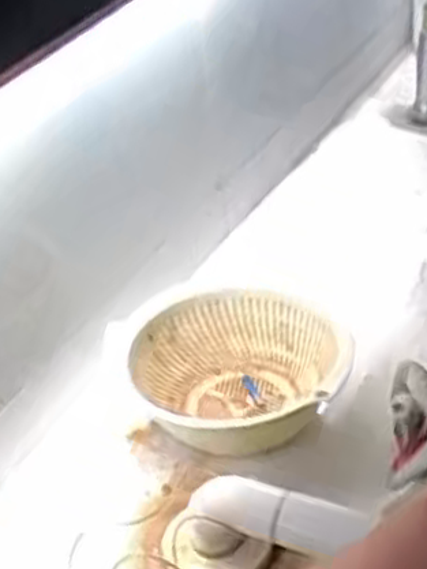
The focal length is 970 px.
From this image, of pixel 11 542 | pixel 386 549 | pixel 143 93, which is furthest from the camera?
pixel 143 93

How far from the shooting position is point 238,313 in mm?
805

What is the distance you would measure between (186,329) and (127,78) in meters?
0.306

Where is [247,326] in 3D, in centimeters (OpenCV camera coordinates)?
(2.9, 3.6, 80.6)

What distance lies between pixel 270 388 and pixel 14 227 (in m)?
0.279

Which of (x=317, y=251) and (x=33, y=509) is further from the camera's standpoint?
(x=317, y=251)

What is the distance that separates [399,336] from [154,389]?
0.233 m

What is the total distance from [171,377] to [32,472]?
0.443 feet

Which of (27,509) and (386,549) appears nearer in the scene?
(386,549)

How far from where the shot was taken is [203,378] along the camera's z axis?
0.801 metres

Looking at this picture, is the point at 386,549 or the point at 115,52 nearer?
the point at 386,549

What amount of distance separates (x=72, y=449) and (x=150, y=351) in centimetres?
10.0

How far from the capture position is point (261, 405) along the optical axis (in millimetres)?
766

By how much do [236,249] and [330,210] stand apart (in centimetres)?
10.7

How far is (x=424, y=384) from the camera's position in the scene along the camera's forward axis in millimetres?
670

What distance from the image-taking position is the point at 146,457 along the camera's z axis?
746 mm

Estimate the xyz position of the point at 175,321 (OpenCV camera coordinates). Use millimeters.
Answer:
(-31, 31, 790)

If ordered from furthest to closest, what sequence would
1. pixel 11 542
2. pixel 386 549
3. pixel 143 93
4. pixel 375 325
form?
pixel 143 93 > pixel 375 325 > pixel 11 542 > pixel 386 549

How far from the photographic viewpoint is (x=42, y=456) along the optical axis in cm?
75.3

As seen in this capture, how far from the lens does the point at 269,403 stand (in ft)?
2.527

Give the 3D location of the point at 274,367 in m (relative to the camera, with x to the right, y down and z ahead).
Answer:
(0.051, 0.069, 0.799)

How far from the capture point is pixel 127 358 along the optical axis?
0.767 meters

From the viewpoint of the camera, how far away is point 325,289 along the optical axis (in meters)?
0.929
